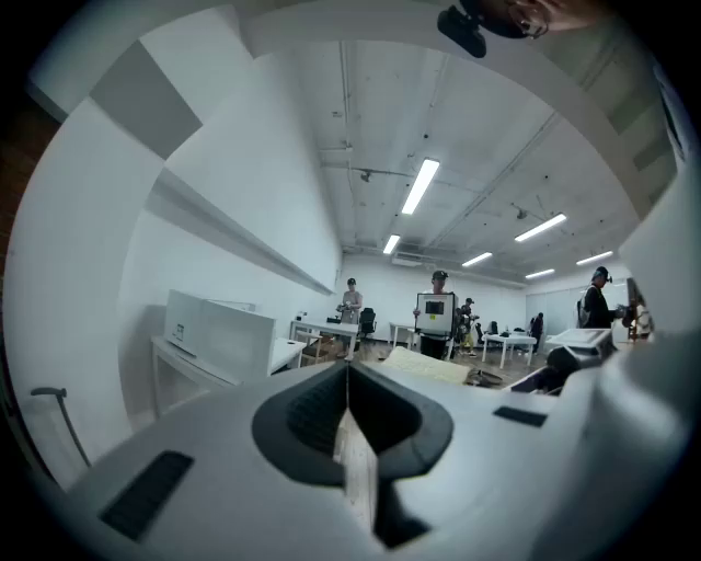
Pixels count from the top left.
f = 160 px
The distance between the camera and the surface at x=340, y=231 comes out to 4.36 m.
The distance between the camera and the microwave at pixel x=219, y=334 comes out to 0.48 m.
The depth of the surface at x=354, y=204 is 3.29 m.
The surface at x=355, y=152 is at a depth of 2.00 m.
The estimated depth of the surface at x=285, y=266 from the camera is 1.98 m.
